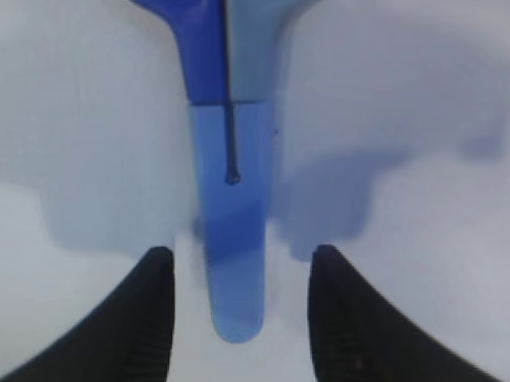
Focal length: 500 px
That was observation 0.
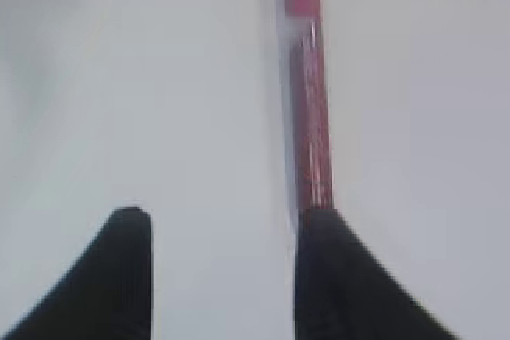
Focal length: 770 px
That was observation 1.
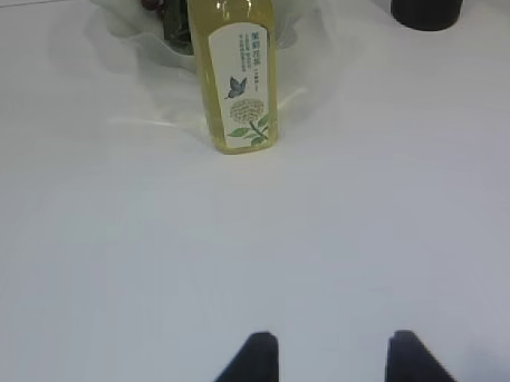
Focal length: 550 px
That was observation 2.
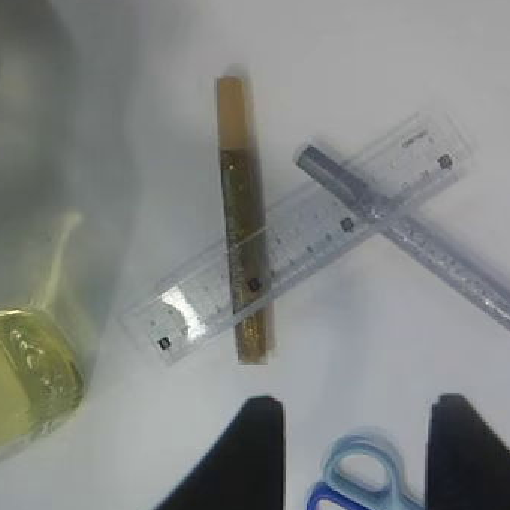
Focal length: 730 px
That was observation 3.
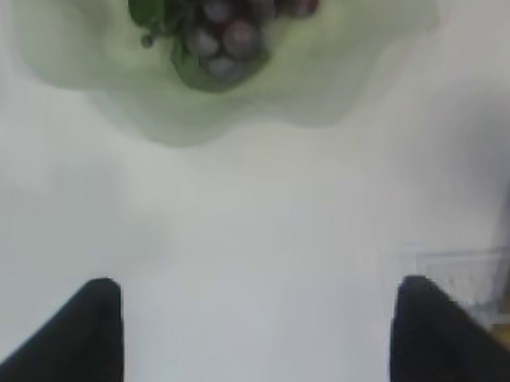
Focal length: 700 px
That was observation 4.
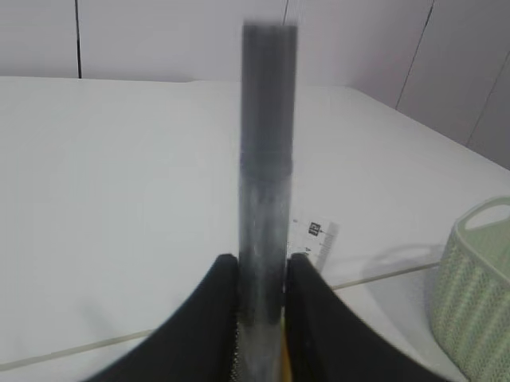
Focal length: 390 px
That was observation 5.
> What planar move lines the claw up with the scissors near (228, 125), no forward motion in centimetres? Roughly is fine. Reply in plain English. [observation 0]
You'd go 0 cm left and 4 cm up.
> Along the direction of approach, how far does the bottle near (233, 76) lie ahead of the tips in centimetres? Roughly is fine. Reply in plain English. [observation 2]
Looks like 34 cm.
